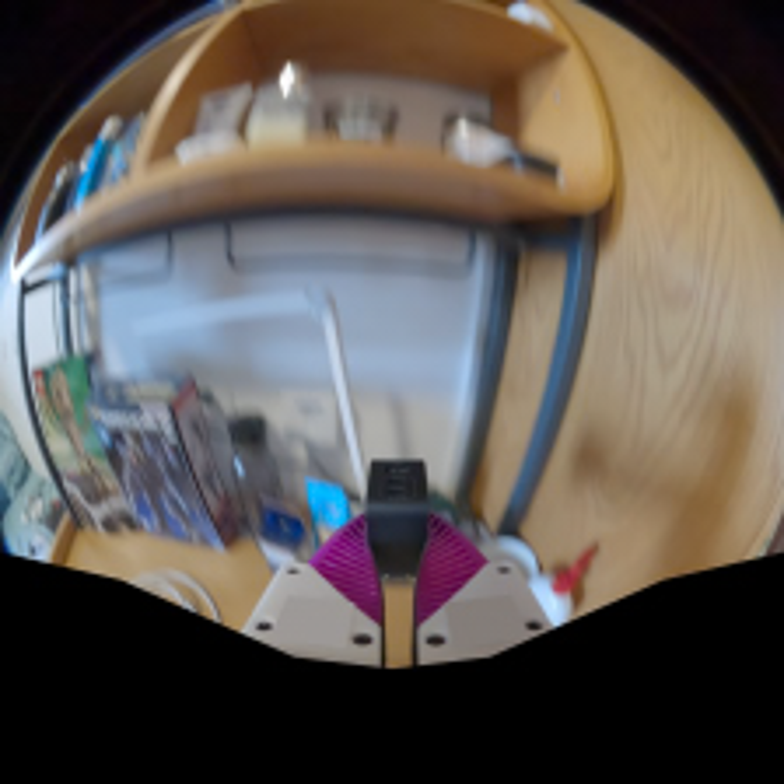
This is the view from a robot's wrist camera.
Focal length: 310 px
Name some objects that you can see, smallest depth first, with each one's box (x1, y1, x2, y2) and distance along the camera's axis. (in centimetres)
wooden shelf: [14, 140, 581, 276]; 19.0 cm
red plastic object: [553, 546, 598, 595]; 24.6 cm
board game box: [172, 382, 242, 542]; 39.4 cm

